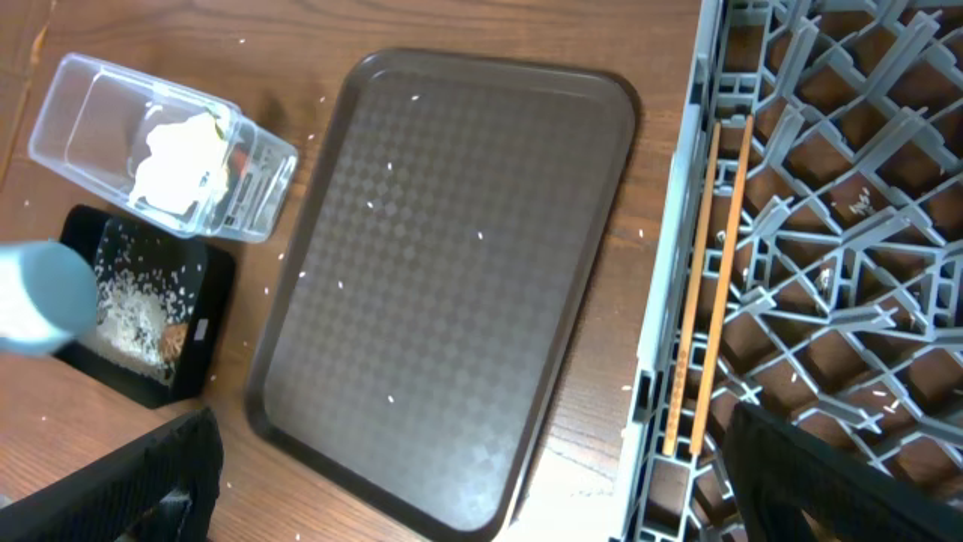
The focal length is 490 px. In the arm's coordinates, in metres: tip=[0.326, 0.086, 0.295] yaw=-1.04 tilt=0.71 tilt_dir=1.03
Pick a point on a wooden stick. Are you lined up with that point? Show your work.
Wooden stick: at (677, 396)
Spot straight below the gripper: (630, 380)
Offset right in the picture ≈ 0.033 m
Offset up in the picture ≈ -0.009 m
Picture right, in the arm's axes = (cos(yaw), sin(yaw)) = (cos(-1.04), sin(-1.04)) = (0.506, -0.862)
Picture up, in the arm's axes = (-sin(yaw), cos(yaw)) = (0.862, 0.506)
Move = offset right · picture right + offset up · picture up = 0.033 · (0.506, -0.862) + (-0.009) · (0.862, 0.506) = (0.009, -0.033) m
New position = tip + move = (0.326, 0.086) + (0.009, -0.033) = (0.335, 0.053) m
Length of the move = √(0.009² + (-0.033)²) = 0.034 m
Lined up (within 0.02 m)? 0.034 ≥ 0.02, so no
